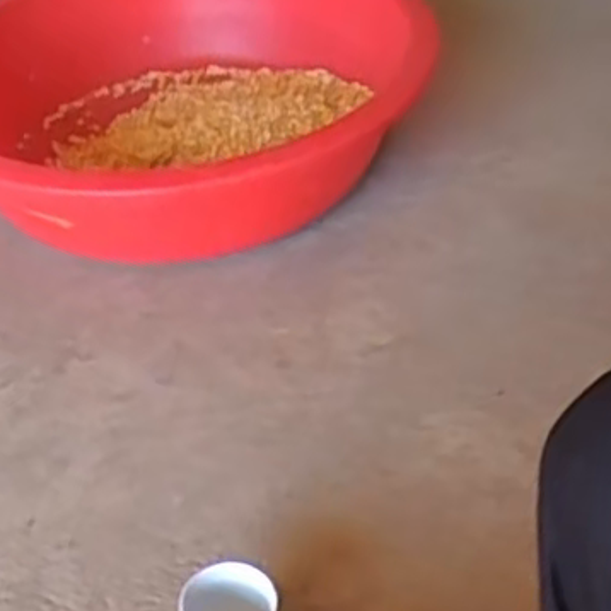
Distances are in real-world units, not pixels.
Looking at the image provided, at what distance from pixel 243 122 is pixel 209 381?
0.416 meters

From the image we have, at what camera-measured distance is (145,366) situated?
41.22 inches

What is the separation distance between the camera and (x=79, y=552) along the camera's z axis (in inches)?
33.78

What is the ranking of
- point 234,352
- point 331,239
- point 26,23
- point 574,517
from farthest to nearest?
1. point 26,23
2. point 331,239
3. point 234,352
4. point 574,517

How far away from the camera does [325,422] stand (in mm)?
976

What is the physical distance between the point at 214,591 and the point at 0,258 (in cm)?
63.7

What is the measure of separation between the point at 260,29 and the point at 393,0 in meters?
0.263

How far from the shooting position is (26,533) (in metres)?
0.874

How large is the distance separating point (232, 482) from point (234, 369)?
15.0cm

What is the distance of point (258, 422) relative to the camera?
97.7 cm

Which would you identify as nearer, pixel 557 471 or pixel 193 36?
pixel 557 471

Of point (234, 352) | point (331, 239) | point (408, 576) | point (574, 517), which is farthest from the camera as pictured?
point (331, 239)

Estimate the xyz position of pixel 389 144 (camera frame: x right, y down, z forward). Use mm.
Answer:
(109, -211, 1309)

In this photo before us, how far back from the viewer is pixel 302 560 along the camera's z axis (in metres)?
0.854

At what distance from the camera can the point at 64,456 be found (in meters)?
0.948

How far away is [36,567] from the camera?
2.777ft

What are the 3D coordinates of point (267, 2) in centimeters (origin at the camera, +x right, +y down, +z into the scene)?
(-5.8, -43.8, 144.0)

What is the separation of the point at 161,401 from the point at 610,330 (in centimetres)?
49.4

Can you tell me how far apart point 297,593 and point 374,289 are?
421 millimetres

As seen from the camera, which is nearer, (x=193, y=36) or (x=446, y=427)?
(x=446, y=427)

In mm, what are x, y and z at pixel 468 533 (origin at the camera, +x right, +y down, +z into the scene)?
(148, 207, 877)

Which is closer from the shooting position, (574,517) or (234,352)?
(574,517)

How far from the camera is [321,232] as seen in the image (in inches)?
48.62
